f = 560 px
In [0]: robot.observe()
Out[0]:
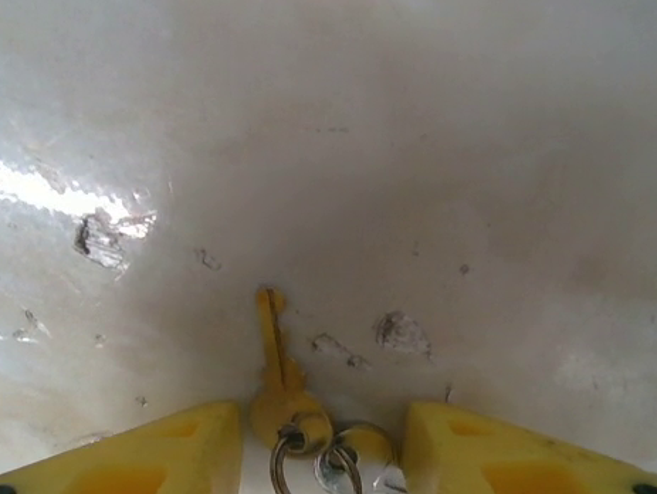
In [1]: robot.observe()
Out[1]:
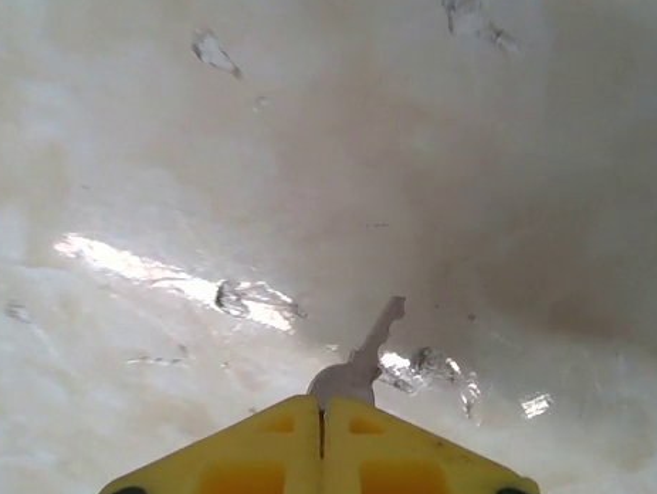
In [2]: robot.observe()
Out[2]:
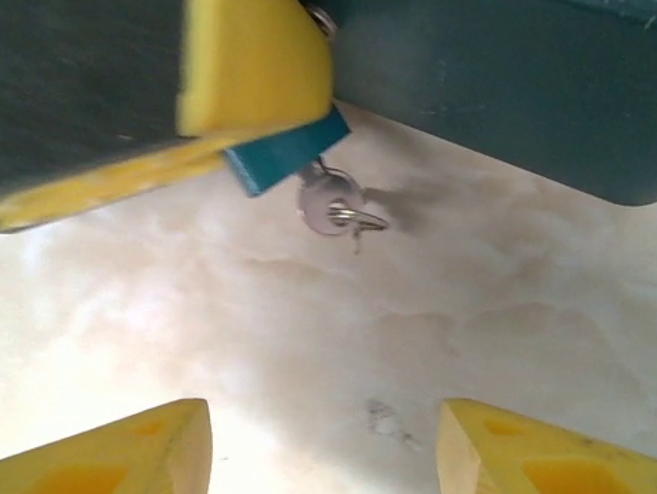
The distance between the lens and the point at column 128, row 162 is 3 inches.
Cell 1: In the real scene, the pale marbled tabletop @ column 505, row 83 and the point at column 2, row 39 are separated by 4 inches, point to point.
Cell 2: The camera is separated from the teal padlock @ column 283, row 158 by 4 inches.
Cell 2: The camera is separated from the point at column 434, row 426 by 6 inches.
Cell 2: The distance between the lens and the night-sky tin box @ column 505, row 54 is 4 inches.
